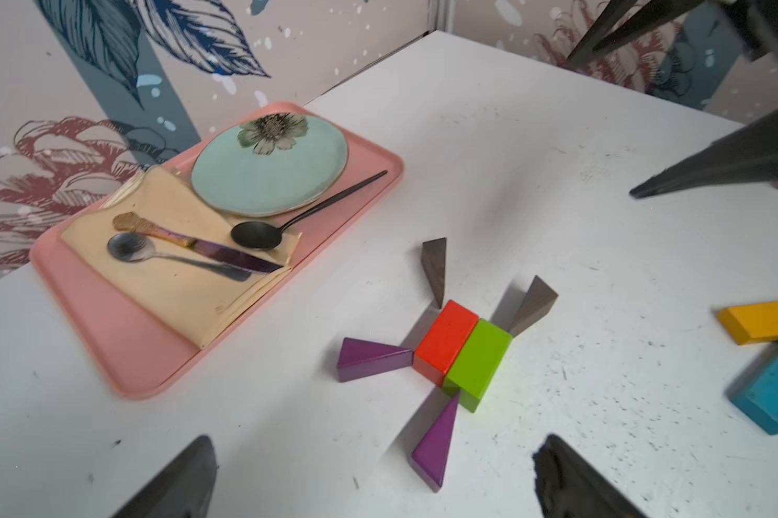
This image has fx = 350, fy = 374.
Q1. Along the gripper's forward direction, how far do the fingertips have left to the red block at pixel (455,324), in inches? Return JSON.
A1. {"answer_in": 7.0}

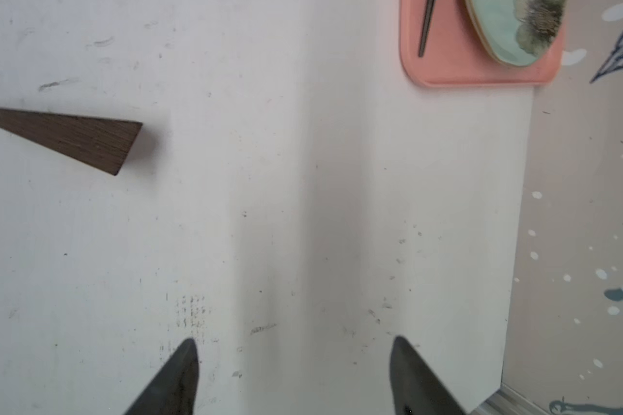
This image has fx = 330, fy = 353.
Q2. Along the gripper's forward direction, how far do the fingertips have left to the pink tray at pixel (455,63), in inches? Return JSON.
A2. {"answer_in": 9.8}

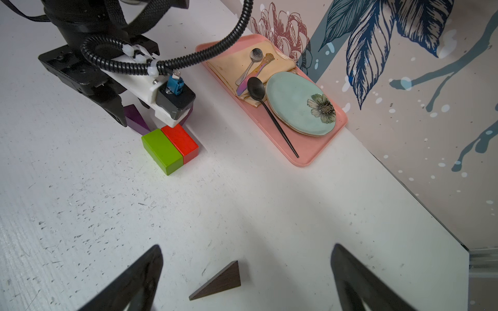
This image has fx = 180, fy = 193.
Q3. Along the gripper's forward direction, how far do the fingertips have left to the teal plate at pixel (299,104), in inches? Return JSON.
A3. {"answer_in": 15.7}

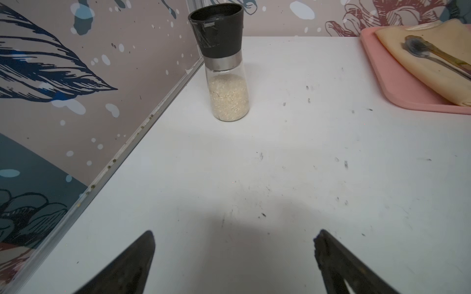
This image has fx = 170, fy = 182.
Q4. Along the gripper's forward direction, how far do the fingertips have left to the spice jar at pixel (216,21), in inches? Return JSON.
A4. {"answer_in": 5.3}

